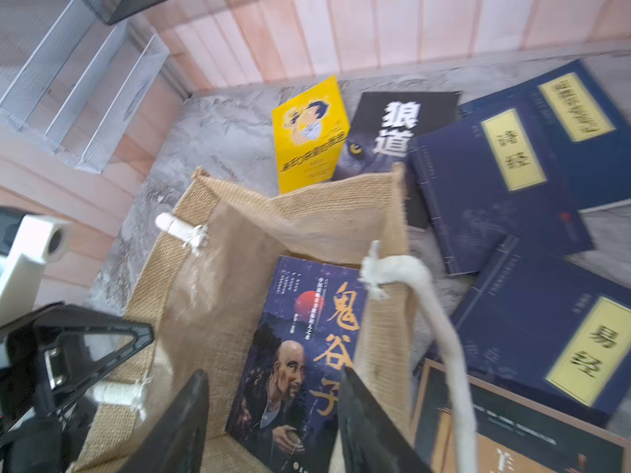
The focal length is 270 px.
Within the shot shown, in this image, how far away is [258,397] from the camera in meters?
0.299

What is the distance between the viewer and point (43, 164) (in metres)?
0.484

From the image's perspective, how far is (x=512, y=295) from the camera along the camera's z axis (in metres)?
0.321

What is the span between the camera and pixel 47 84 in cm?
45.2

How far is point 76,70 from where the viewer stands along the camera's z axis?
0.494 m

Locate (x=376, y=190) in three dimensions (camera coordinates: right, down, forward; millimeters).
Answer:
(37, -28, 177)

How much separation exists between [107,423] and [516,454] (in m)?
0.355

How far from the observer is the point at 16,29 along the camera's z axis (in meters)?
0.408

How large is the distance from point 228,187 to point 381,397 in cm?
17.4

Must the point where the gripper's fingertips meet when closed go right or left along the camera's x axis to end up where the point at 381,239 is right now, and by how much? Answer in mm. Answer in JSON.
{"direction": "right", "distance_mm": 53}

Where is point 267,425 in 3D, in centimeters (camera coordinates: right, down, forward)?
(-5.4, 19.3, 28.6)

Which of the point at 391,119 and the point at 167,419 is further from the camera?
the point at 391,119

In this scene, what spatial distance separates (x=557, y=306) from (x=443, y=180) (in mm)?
174

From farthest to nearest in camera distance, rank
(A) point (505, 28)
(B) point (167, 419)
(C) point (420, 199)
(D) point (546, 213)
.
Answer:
1. (A) point (505, 28)
2. (C) point (420, 199)
3. (D) point (546, 213)
4. (B) point (167, 419)

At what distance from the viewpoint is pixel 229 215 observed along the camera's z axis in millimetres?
257

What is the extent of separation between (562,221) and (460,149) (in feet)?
0.429

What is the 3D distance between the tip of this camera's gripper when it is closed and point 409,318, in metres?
0.082

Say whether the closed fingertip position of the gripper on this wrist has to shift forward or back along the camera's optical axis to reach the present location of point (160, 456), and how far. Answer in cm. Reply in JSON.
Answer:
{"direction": "back", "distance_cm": 3.9}

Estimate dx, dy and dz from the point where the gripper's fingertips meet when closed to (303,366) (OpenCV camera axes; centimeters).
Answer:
(-0.2, 8.4, 19.9)

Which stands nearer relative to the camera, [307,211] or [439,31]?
[307,211]

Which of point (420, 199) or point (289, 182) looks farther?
point (289, 182)

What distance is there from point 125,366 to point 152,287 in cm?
6.3

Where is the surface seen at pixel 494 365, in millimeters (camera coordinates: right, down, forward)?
(182, 125, 309)

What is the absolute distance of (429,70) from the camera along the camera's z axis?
0.488 m

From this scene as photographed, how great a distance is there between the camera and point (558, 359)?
297 millimetres

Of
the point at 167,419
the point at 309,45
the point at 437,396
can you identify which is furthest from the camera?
the point at 309,45

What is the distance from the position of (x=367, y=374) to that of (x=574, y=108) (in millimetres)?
397
